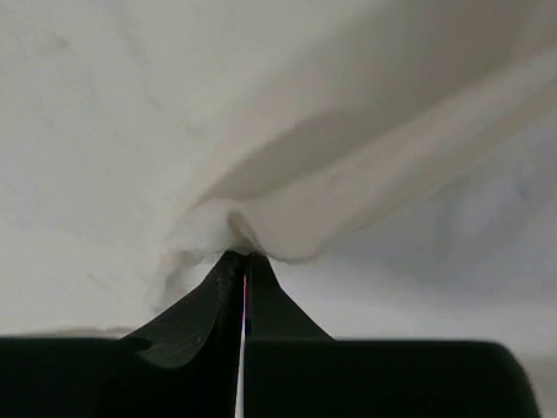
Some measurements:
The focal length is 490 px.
The estimated depth of the spot at (216, 91) from the camera is 5.2 inches.
In camera coordinates, the spot at (458, 336) has a depth of 6.8 inches.
The distance between the lens and the spot at (233, 42) is 4.8 inches.
The spot at (216, 91) lies at a distance from the spot at (486, 54) of about 2.7 inches.
The distance separating the spot at (458, 336) and the spot at (46, 188) is roughly 5.9 inches.
